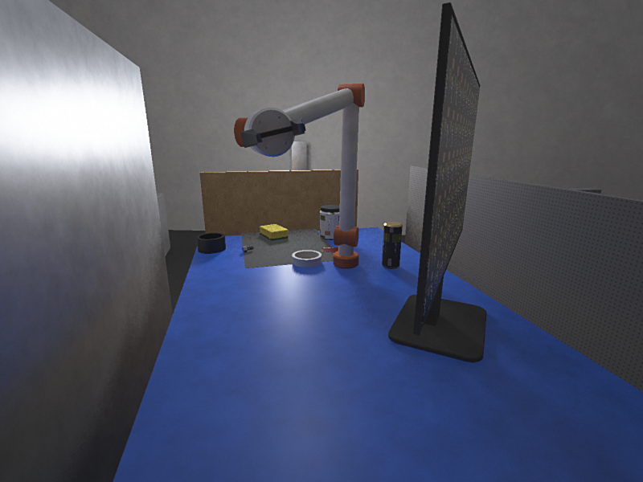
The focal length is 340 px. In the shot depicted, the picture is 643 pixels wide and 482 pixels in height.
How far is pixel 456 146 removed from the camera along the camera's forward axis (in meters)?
0.526

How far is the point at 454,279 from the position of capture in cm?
94.8

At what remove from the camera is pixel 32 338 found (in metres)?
0.487

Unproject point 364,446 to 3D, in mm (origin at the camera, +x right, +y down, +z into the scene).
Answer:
(54, 258, 432)

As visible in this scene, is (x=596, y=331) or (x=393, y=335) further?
(x=596, y=331)

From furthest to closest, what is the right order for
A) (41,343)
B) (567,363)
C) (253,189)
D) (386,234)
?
(253,189) > (386,234) > (567,363) > (41,343)

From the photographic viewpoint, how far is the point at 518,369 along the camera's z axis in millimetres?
575

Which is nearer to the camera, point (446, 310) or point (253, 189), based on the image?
point (446, 310)

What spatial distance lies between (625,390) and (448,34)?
22.97 inches

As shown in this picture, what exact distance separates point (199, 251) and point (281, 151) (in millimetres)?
702

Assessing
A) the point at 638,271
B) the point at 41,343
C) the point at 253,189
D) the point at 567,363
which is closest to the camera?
the point at 41,343

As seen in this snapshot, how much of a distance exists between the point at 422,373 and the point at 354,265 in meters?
0.485

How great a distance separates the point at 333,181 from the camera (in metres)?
1.720

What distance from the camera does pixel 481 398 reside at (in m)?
0.512

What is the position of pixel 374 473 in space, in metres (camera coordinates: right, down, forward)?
(0.061, 0.268, 0.396)

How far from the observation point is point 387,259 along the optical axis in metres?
1.011

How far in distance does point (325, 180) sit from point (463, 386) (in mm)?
1303

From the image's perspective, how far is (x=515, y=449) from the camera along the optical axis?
1.403 ft

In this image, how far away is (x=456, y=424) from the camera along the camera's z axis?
18.29 inches

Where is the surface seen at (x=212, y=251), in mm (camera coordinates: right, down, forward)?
(-365, 36, 1153)

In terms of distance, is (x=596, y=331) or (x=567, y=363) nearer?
(x=567, y=363)

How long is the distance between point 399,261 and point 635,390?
57.8 cm

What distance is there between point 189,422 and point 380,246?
895 millimetres
